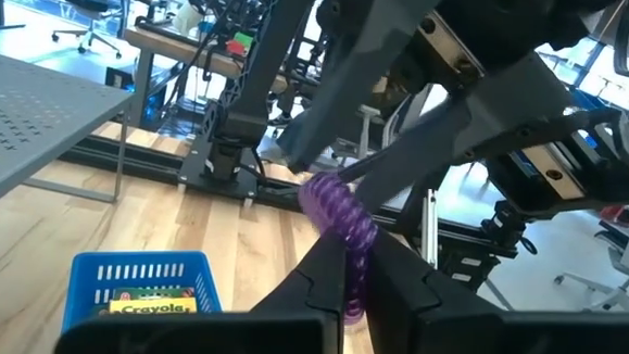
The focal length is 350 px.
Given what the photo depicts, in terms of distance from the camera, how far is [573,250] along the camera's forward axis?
11.460 feet

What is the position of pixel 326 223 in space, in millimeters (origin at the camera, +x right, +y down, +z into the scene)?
(3, 13, 100)

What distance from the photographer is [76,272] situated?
11.50 inches

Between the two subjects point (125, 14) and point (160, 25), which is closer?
point (160, 25)

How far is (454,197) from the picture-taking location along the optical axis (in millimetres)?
3325

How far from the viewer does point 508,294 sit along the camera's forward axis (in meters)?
2.31

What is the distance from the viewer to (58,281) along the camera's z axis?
1.136 ft

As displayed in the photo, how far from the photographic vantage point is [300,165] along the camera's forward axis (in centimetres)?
10.3

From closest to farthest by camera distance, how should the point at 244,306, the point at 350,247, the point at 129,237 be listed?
the point at 350,247 < the point at 244,306 < the point at 129,237

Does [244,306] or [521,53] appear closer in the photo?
[521,53]

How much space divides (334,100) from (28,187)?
512mm

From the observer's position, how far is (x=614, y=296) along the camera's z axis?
253.9 centimetres

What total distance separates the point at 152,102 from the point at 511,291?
8.672ft

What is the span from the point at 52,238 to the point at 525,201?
0.46 meters

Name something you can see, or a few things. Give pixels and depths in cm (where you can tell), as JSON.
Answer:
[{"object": "small purple coiled ring", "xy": [337, 215]}, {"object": "blue basket", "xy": [136, 273], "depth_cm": 33.8}, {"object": "crayon box", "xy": [151, 304]}]

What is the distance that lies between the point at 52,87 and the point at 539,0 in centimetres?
43.3

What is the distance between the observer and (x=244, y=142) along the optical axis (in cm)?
56.8

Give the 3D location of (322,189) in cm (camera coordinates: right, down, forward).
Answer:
(0.2, 0.4, 10.3)
